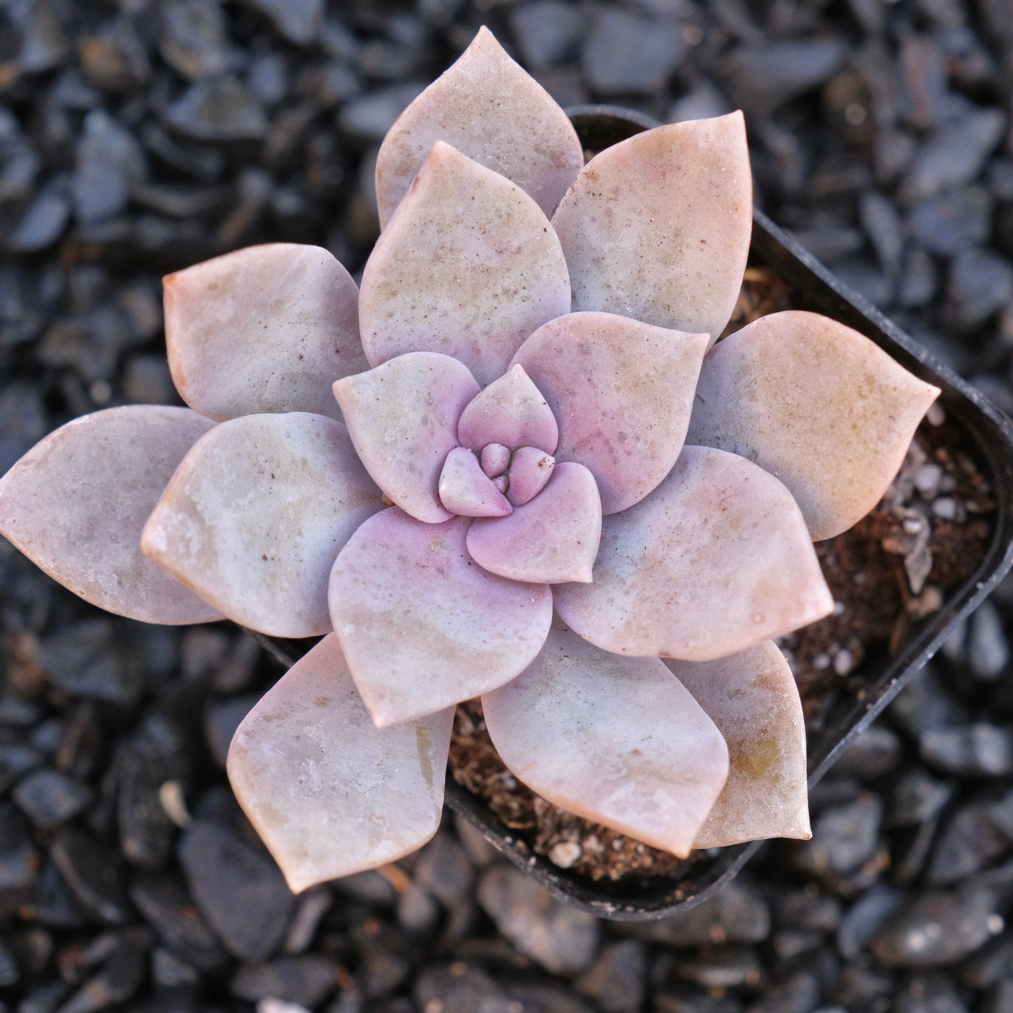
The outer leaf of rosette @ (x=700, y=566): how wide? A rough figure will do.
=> 1 inch.
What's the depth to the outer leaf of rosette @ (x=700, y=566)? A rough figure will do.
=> 6 inches.
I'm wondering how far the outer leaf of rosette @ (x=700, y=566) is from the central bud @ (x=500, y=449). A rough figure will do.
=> 1 inch.
